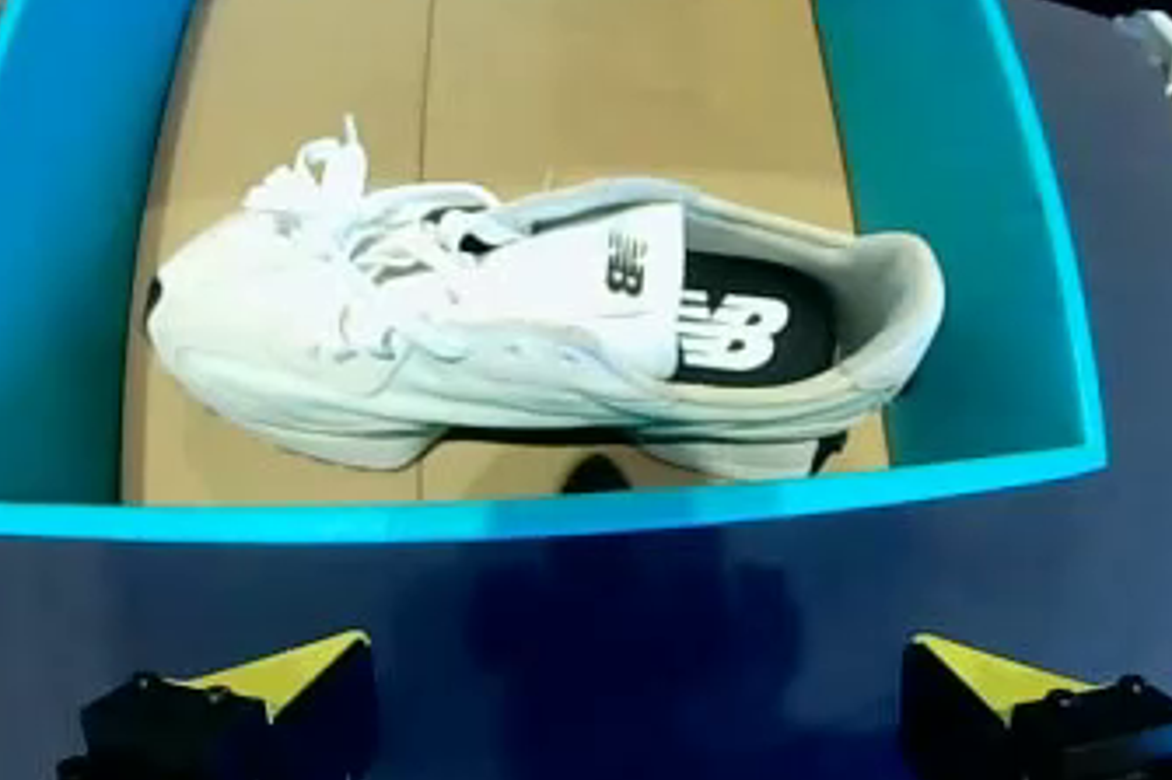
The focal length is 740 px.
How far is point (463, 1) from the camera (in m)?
0.34
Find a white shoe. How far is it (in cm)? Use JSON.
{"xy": [358, 323], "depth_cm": 21.2}
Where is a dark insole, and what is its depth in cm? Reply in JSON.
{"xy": [753, 316], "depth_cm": 28.3}
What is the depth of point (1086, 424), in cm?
20.1
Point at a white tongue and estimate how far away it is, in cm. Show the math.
Pixel: (599, 274)
Edge pixels: (469, 274), (679, 291)
Size in the image = sqrt((679 - 469)**2 + (291 - 274)**2) = 211 px
Physical size ~ 6.3 cm
Depth = focal length * physical size / size in the image = 740 * 6.3 / 211 = 22.1 cm
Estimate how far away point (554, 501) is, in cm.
16.9
